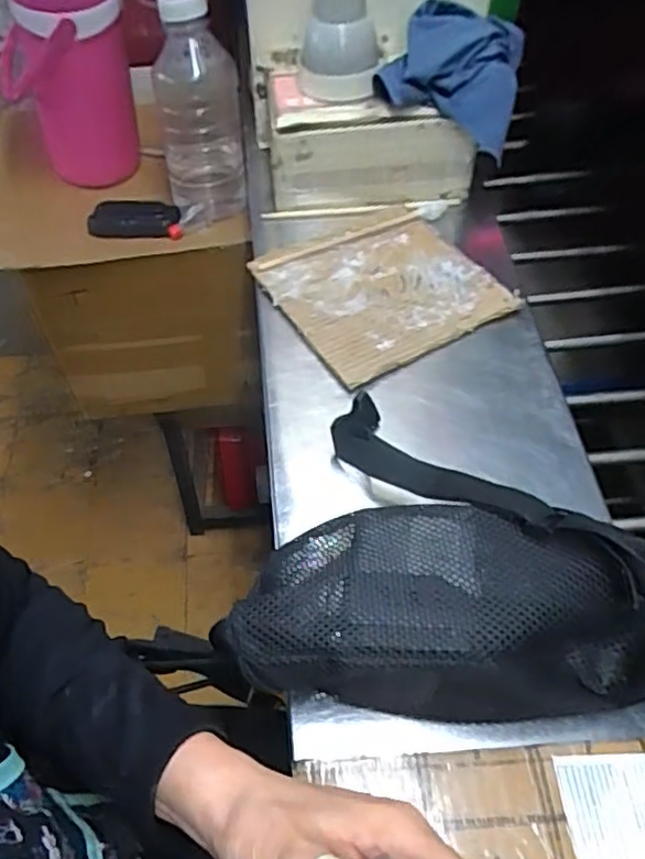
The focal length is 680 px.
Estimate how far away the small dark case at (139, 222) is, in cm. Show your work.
Edge pixels: (86, 220), (181, 220)
Physical size ≈ 11.4 cm
Apparent size = 181 - 86 = 95 px
Distance = focal length × physical size / apparent size = 680 × 11.4 / 95 = 81.6 cm
